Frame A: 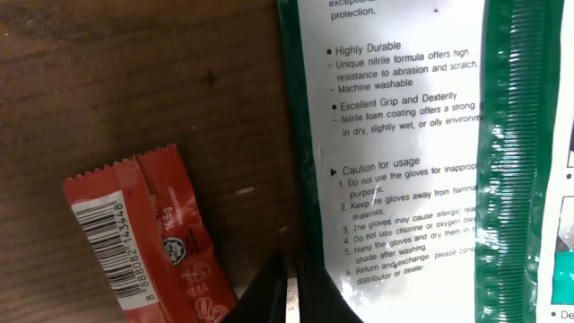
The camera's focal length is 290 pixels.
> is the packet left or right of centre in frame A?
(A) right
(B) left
B
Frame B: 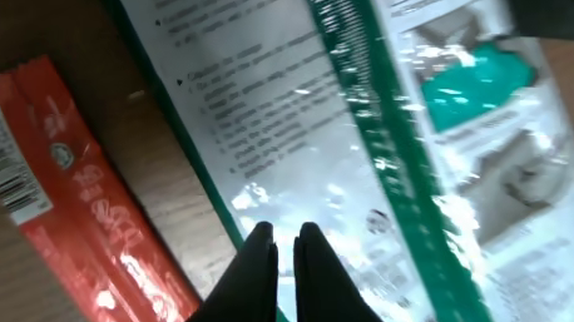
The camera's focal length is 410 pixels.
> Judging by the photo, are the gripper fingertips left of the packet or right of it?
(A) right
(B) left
A
